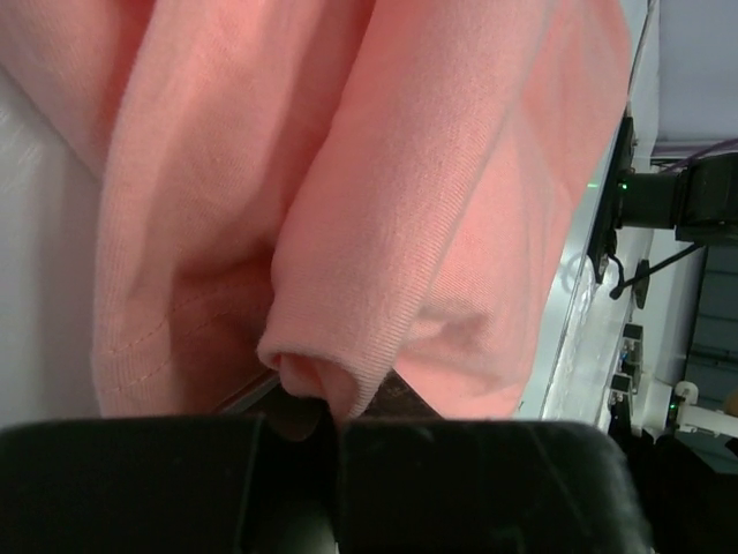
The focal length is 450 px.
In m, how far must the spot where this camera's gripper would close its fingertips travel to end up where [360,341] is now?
0.072

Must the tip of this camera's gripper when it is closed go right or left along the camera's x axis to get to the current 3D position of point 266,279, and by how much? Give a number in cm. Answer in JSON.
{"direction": "left", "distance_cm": 2.0}

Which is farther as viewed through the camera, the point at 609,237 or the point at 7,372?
the point at 609,237

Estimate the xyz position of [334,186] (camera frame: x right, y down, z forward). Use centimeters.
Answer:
(-0.7, -1.9, 8.8)

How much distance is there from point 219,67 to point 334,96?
32 mm

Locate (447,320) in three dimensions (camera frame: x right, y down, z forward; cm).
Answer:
(2.3, 1.1, 13.8)

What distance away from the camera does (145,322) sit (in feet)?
0.288

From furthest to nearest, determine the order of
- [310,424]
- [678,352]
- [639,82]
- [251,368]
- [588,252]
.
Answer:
[678,352], [639,82], [588,252], [251,368], [310,424]

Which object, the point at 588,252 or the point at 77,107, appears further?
the point at 588,252

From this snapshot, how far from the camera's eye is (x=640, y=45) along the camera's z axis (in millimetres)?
535

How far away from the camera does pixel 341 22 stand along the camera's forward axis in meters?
0.107

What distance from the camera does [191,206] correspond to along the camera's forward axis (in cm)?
9.0

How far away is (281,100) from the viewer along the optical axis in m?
0.101

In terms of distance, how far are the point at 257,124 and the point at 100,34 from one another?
3.1 cm

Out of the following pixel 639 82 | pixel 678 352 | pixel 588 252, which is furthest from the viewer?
pixel 678 352

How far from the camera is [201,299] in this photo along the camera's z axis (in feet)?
0.327

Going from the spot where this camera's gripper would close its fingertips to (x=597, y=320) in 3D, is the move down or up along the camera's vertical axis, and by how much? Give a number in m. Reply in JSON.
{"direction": "down", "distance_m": 0.033}

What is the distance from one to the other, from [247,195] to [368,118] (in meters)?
0.031

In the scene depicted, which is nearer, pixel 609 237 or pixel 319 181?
pixel 319 181

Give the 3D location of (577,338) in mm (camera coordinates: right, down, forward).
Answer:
(225, 61, 494)

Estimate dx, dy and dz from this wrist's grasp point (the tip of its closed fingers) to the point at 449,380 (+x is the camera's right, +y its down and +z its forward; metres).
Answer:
(0.034, 0.019, 0.016)

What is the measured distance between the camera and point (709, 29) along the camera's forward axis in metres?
0.614

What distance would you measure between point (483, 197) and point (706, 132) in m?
0.830

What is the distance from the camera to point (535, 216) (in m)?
0.188

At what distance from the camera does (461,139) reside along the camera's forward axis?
0.087m

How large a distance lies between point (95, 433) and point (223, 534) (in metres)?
0.012

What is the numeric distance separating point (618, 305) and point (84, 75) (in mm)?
807
